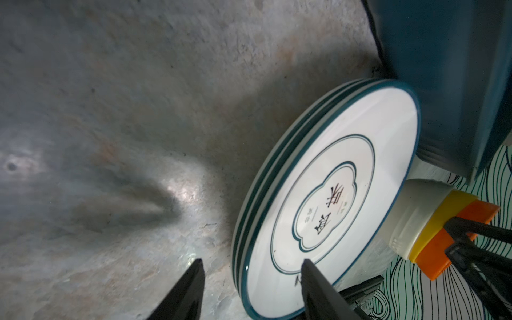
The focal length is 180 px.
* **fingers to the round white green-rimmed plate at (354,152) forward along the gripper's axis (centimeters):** 7.5
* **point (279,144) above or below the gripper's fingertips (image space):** above
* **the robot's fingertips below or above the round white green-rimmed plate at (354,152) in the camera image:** below
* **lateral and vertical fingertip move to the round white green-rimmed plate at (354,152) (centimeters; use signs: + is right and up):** [+8.7, +2.9]
